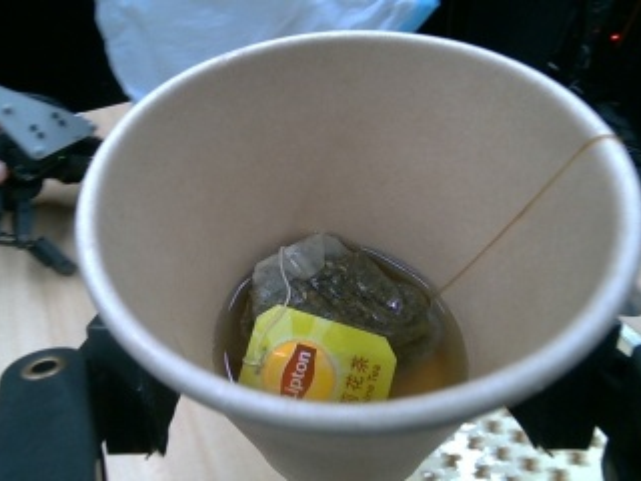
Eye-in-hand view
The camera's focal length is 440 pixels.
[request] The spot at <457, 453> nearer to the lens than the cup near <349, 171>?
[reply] No.
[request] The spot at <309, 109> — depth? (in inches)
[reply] Approximately 3.8 inches.
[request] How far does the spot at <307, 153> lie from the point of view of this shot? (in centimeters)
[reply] About 10.9 centimeters from the camera.
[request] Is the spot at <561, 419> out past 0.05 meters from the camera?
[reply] Yes.
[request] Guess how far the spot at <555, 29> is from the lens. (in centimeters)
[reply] It's 141.7 centimeters away.
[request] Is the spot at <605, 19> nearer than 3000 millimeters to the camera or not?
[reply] Yes.
